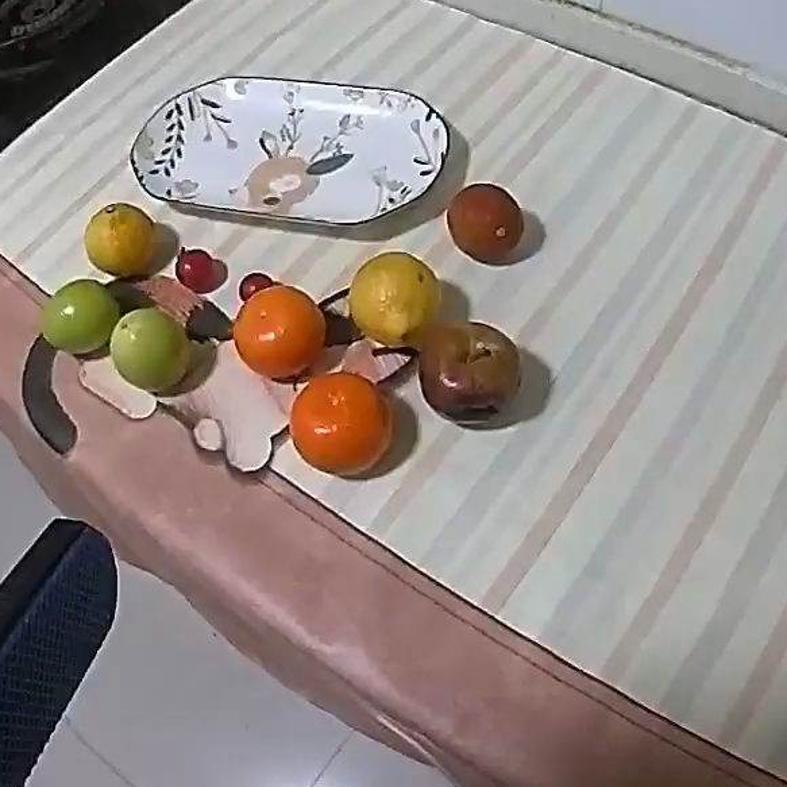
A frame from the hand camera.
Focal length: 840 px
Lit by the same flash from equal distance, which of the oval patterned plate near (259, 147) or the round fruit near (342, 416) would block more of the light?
The oval patterned plate.
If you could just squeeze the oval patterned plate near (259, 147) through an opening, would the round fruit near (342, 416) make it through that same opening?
Yes.
